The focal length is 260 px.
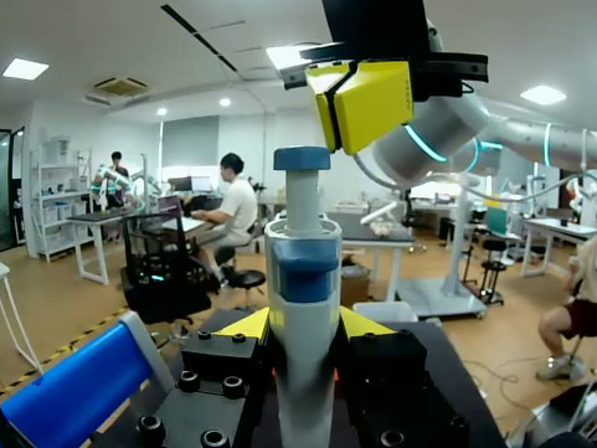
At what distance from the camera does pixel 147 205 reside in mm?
2491

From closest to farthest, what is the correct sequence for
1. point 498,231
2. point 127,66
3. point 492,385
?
point 492,385
point 498,231
point 127,66

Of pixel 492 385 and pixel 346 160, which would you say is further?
pixel 346 160

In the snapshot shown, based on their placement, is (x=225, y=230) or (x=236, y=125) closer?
(x=225, y=230)

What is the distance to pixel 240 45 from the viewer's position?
2.362 meters

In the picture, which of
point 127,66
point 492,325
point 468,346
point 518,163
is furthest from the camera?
point 518,163

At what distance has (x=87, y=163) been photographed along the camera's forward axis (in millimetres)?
3544

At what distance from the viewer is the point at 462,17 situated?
4.586 feet

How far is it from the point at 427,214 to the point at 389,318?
3.995 m

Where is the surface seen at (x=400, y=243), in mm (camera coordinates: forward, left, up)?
(1719, -698, -142)

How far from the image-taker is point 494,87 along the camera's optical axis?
2668 millimetres

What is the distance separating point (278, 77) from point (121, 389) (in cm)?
399.7

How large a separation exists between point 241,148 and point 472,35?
15.464 ft

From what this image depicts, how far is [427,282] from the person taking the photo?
2.562 m

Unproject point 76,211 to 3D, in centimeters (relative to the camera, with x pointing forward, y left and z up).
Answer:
(333.6, 382.0, 15.0)

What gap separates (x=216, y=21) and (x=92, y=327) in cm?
290.3

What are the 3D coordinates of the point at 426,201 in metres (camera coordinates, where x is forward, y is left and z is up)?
(4.848, -2.564, 0.425)

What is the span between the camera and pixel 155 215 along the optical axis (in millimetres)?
1526

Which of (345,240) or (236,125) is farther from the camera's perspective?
(236,125)

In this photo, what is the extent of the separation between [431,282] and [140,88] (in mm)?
4824

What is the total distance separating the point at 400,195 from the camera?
16.213ft

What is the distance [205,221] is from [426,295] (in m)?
2.172

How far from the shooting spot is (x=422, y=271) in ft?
10.499
